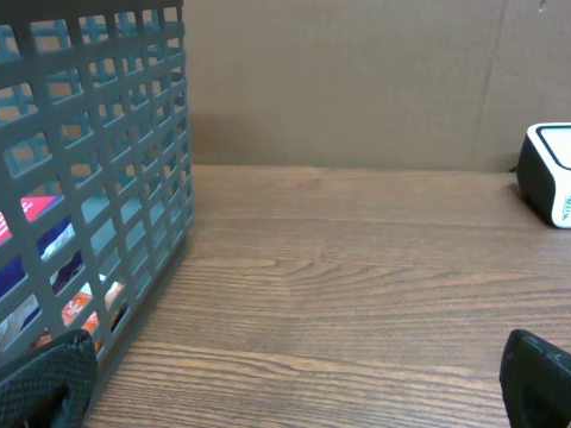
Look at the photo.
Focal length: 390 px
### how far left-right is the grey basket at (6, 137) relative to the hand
That's 116 mm left.

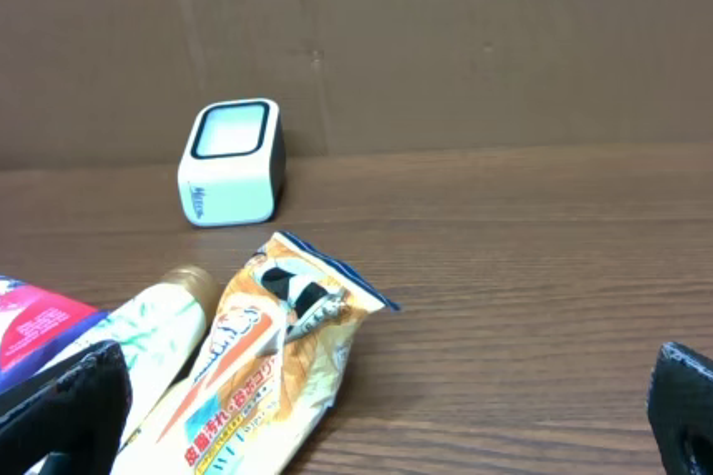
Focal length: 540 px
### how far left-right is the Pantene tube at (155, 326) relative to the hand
That's 145 mm left.

